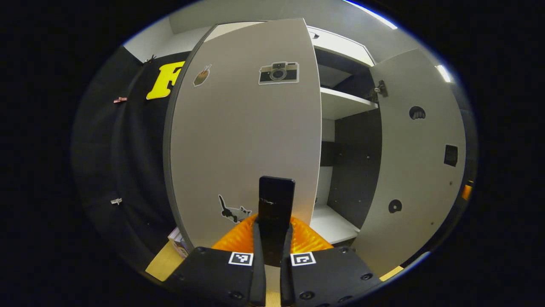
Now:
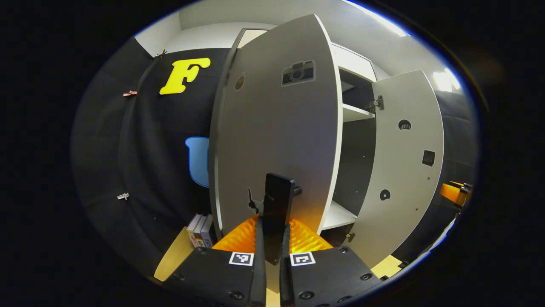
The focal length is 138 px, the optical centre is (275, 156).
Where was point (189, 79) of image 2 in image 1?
[174, 82]
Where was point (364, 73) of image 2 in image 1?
[359, 57]
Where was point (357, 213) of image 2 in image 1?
[359, 226]
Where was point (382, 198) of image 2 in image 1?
[391, 210]
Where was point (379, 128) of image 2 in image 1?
[385, 120]
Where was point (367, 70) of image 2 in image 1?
[362, 55]
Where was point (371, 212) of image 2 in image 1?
[377, 226]
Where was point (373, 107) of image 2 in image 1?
[375, 95]
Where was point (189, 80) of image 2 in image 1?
[174, 83]
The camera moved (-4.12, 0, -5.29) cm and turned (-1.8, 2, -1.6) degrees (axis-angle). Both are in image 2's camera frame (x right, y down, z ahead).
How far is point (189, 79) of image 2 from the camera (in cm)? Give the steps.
Match in image 1: (174, 82)
Lens distortion: too large to triangulate
Depth ≈ 32.6 cm
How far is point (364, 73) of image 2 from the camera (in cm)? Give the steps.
Match in image 1: (359, 57)
Lens distortion: too large to triangulate
Depth ≈ 20.0 cm
